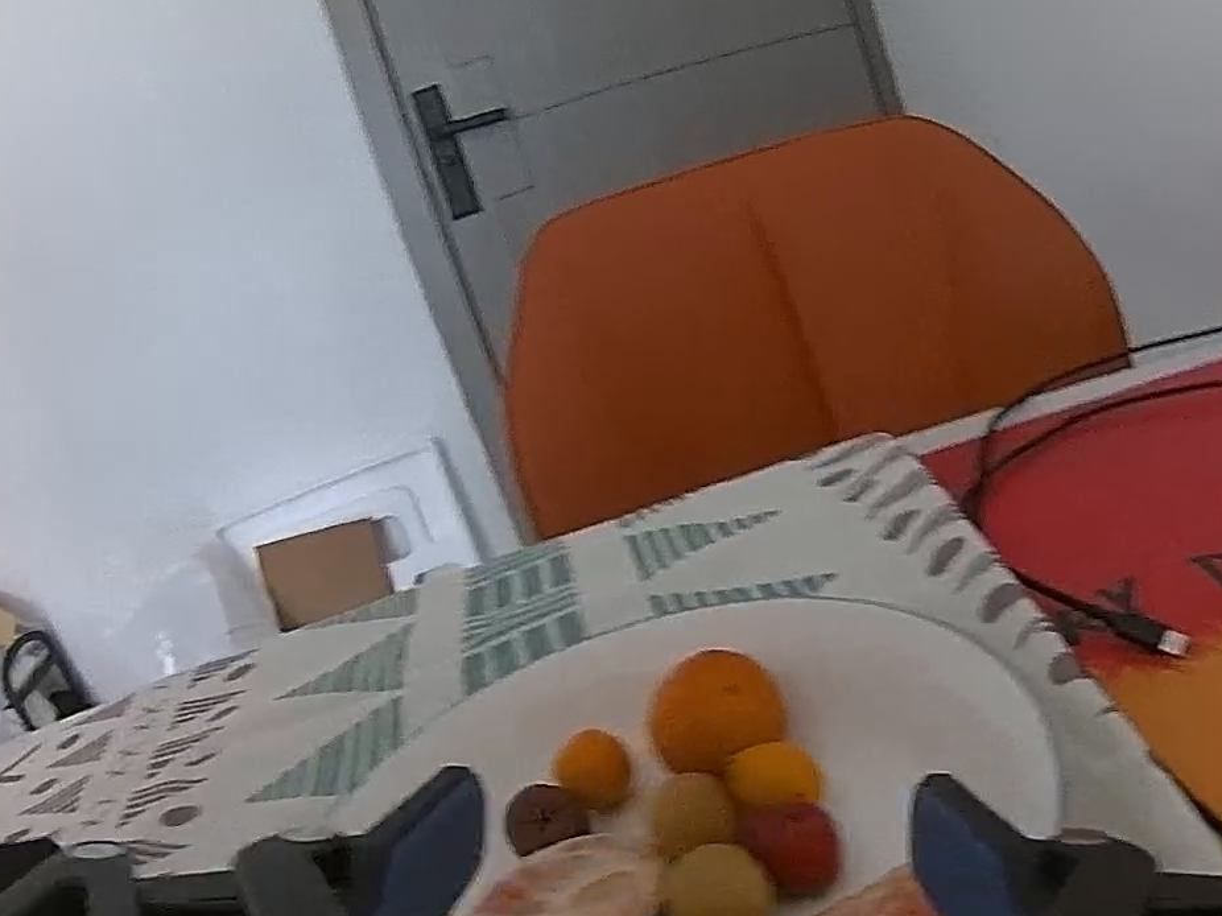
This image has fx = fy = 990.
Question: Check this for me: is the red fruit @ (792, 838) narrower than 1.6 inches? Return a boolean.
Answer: true

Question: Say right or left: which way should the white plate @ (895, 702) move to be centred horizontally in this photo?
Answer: left

